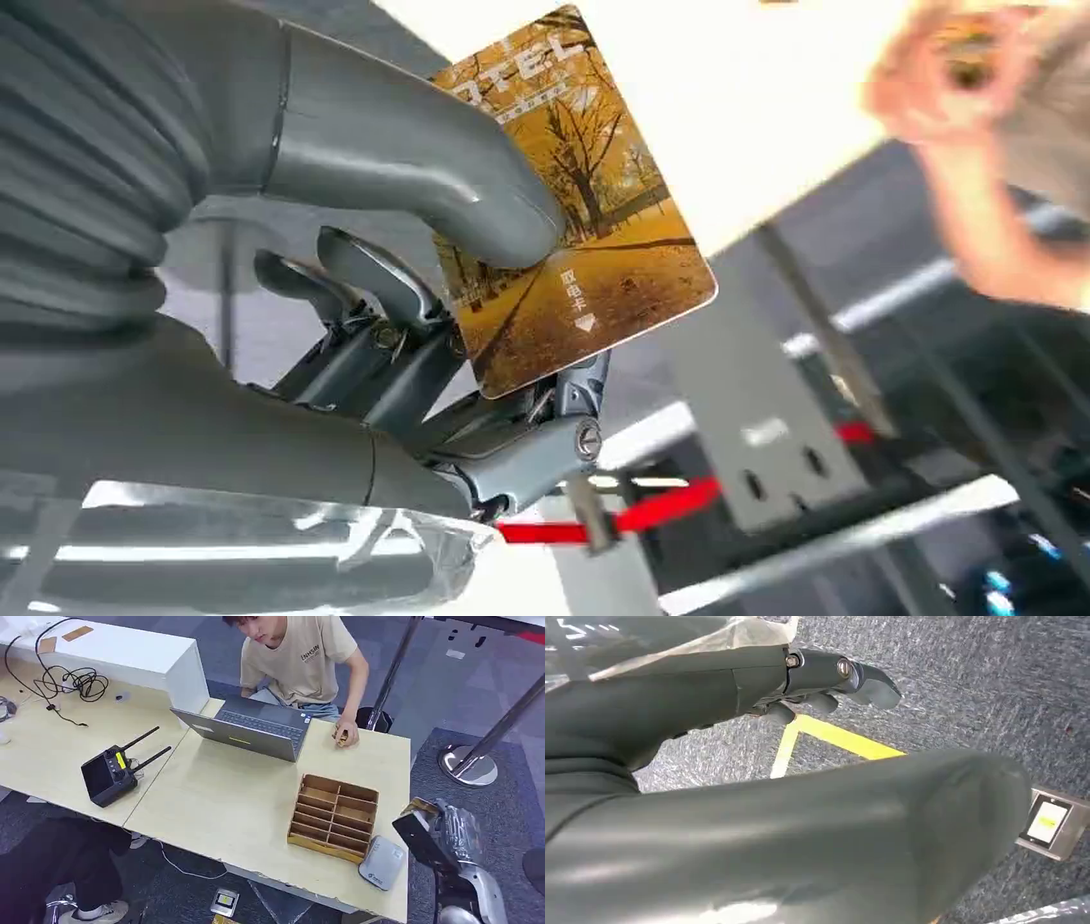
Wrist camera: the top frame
The camera is separated from the spot at pixel (777, 438) by 88.3 cm.
The estimated depth of the spot at pixel (951, 507) from the camera is 73.6 cm.
Judging by eye, the spot at pixel (825, 448) is 84.3 cm from the camera.
Of the spot at pixel (734, 427) and the spot at pixel (843, 524), the one sitting further away is the spot at pixel (734, 427).
The vector from the spot at pixel (777, 438) to the spot at pixel (794, 494) has a length of 9.1 cm.
Judging by eye, the spot at pixel (794, 494) is 82.8 cm from the camera.
